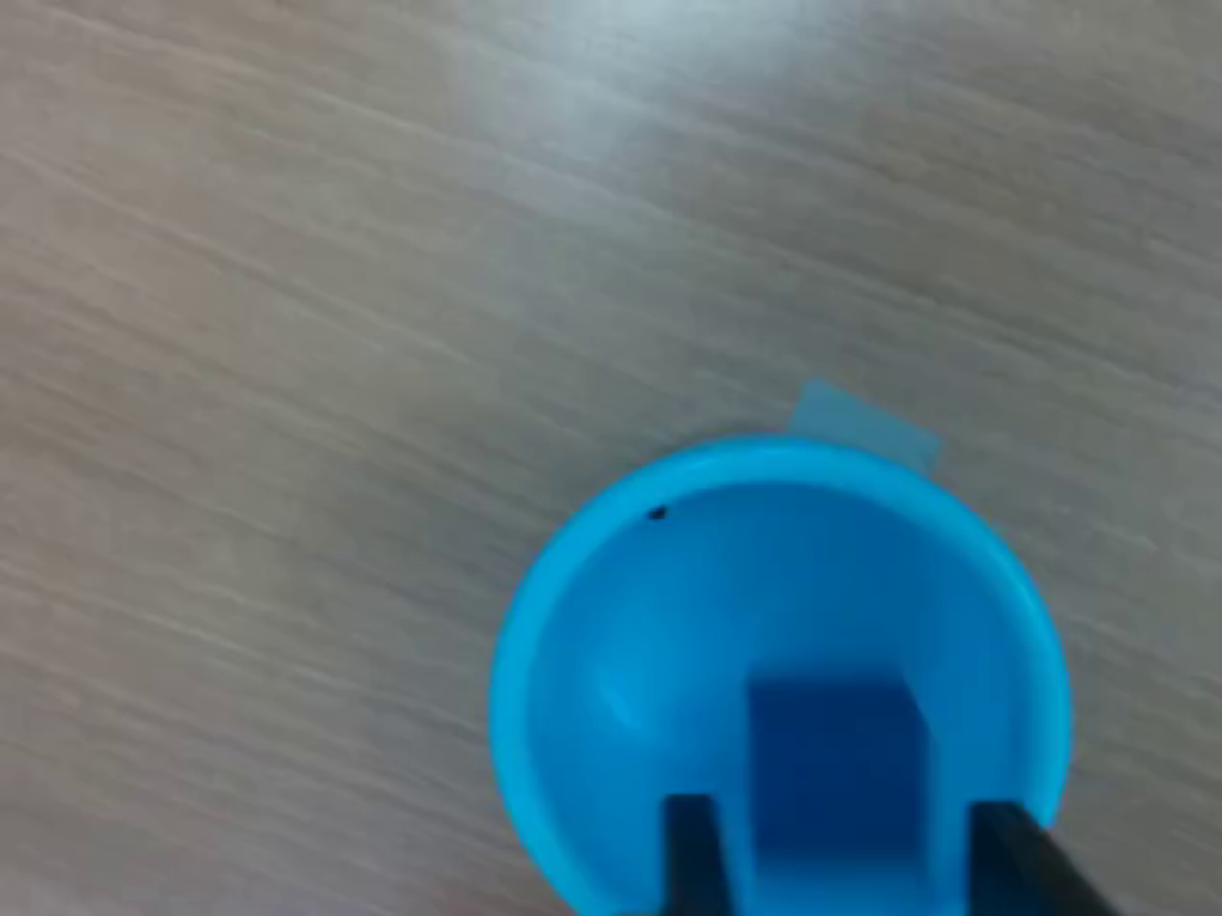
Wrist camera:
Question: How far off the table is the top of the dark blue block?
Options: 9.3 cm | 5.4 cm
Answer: 5.4 cm

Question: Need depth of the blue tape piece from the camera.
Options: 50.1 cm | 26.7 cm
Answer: 26.7 cm

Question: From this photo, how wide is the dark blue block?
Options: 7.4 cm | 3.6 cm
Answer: 3.6 cm

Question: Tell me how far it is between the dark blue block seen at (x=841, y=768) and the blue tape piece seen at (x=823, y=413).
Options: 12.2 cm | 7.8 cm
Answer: 7.8 cm

